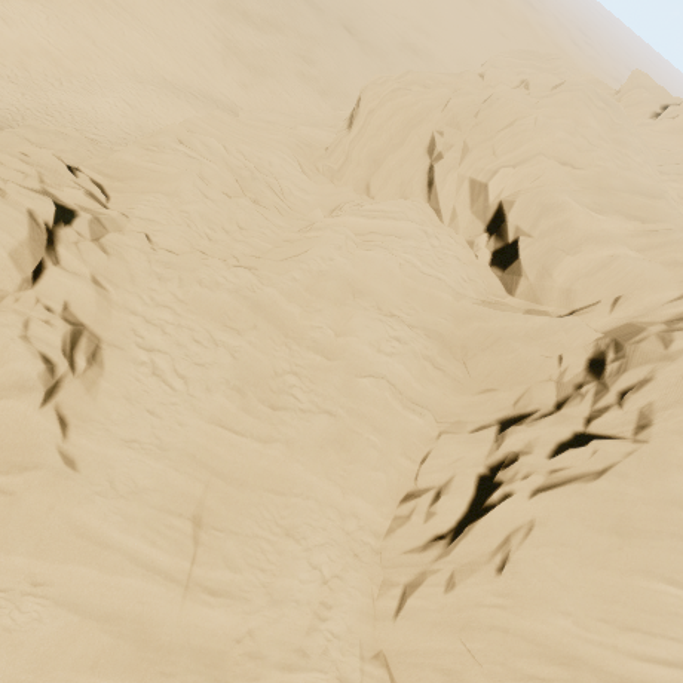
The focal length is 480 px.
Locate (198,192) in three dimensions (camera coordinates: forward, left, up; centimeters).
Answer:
(1605, 461, 492)

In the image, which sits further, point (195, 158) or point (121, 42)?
point (121, 42)

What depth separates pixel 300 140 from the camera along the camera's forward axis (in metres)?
27.1

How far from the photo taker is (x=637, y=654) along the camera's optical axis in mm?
10191

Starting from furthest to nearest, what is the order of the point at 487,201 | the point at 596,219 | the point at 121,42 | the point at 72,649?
the point at 121,42 → the point at 487,201 → the point at 596,219 → the point at 72,649

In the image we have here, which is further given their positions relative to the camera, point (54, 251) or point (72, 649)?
point (54, 251)

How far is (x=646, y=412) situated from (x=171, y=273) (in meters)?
13.5

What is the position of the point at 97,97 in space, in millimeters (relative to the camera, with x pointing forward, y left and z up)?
(32672, 15845, 16092)

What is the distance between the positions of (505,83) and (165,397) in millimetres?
19063

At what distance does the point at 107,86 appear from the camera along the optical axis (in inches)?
1318

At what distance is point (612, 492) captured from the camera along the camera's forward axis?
448 inches

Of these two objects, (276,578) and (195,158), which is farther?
(195,158)

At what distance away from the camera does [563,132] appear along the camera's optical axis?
16.0 metres

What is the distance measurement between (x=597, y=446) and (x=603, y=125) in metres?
12.6

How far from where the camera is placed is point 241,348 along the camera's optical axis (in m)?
13.4

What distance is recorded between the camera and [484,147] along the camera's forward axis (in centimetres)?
1732

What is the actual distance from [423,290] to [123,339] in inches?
382

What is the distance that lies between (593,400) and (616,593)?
523 cm

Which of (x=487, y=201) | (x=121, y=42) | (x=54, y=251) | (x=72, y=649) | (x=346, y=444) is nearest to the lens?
(x=72, y=649)

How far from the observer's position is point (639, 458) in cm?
1165

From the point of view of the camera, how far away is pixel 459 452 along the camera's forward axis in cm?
1488

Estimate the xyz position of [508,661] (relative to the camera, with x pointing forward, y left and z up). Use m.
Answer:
(10.67, -3.85, -7.30)

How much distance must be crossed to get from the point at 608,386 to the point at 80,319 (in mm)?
14055
